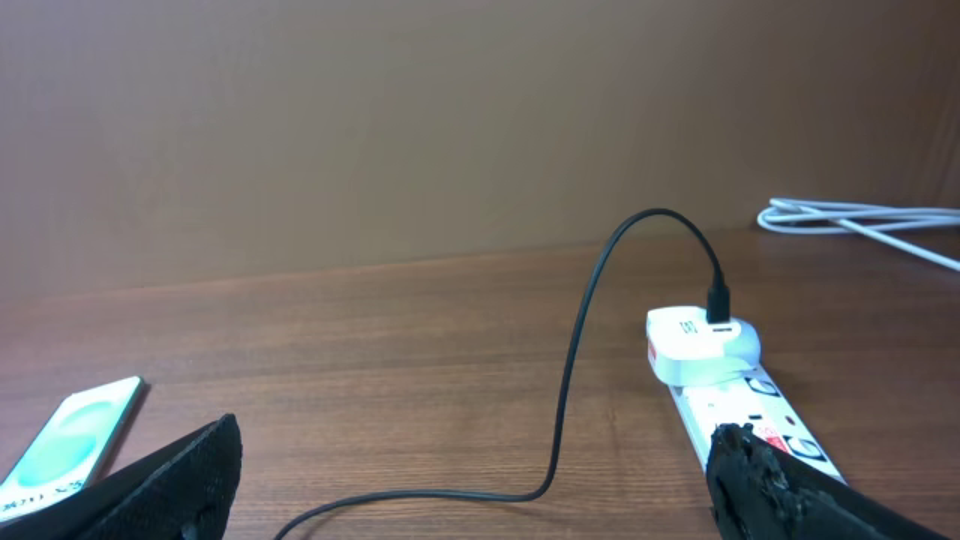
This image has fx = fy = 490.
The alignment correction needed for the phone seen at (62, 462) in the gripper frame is 31.8 cm left and 21.8 cm down.
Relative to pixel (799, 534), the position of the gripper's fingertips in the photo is higher.
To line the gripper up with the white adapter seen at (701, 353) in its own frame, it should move 14.9 cm right and 11.4 cm down.
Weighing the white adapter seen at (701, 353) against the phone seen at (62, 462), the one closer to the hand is the white adapter.
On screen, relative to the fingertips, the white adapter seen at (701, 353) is higher.
